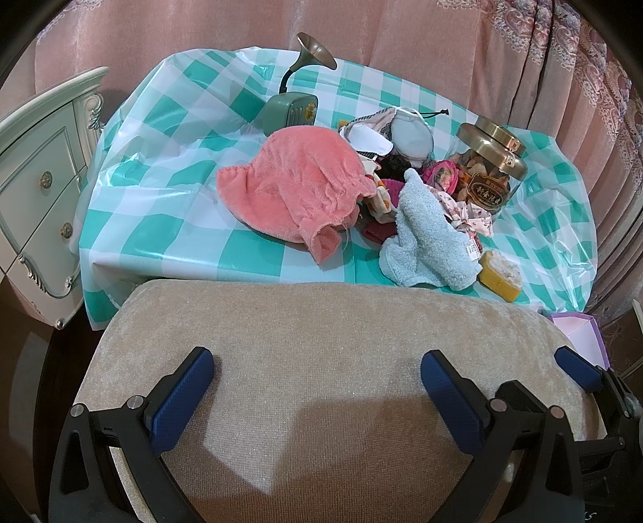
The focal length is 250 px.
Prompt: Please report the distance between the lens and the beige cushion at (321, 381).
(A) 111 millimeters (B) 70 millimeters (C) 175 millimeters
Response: A

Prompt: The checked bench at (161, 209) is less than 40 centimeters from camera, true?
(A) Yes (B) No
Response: A

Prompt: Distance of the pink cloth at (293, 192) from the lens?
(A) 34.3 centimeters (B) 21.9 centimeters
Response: B

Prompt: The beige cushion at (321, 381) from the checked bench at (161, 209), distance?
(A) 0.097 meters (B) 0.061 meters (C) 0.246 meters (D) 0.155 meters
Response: C

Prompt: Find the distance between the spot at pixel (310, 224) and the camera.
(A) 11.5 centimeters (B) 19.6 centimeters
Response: B

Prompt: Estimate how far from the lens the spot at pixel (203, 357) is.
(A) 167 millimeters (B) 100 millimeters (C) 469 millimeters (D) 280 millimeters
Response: B

